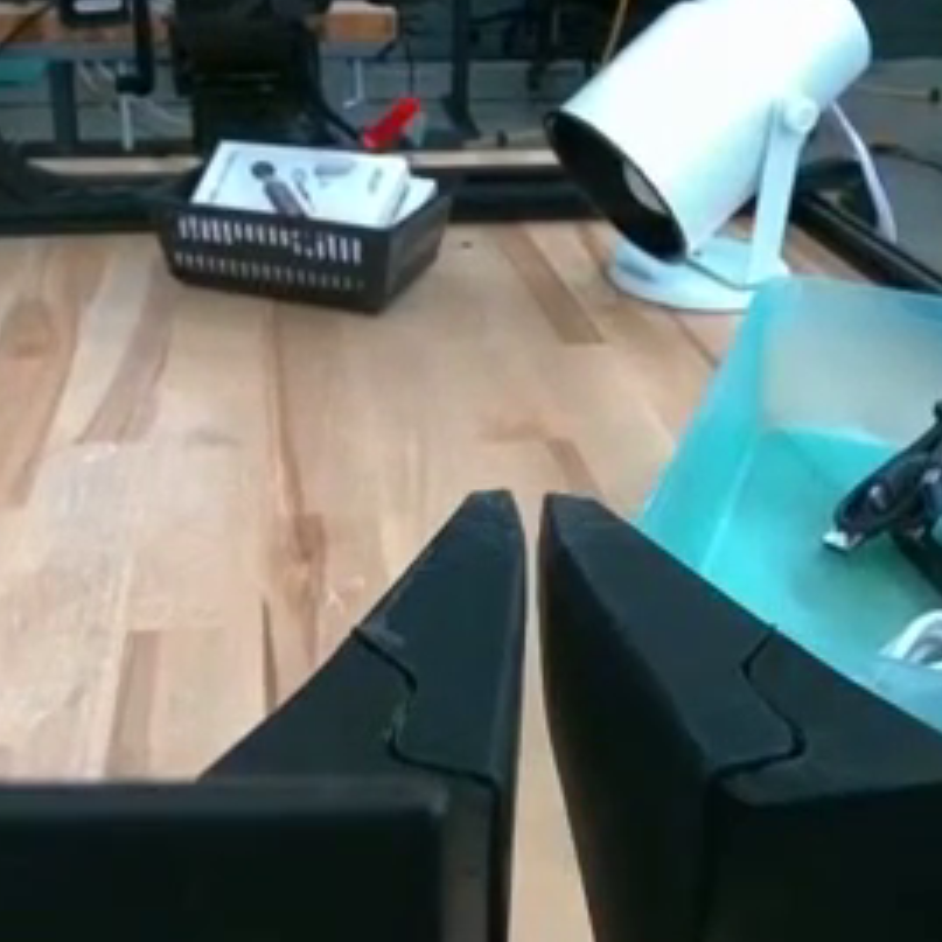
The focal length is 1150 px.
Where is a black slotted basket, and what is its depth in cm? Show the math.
Location: (313, 260)
Opposite edges: (158, 238), (438, 250)
Span in pixels = √((438 − 158)² + (250 − 238)²) = 280 px
True span ≈ 15.5 cm
Distance = focal length × true span / span in pixels = 1150 × 15.5 / 280 = 63.7 cm
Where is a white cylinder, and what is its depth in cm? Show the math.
Location: (754, 47)
Opposite edges: (649, 27), (765, 144)
Span in pixels = √((765 − 649)² + (144 − 27)²) = 165 px
True span ≈ 8.6 cm
Distance = focal length × true span / span in pixels = 1150 × 8.6 / 165 = 59.9 cm
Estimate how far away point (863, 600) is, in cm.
38.8
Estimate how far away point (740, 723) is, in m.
0.06
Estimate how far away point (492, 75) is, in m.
4.03
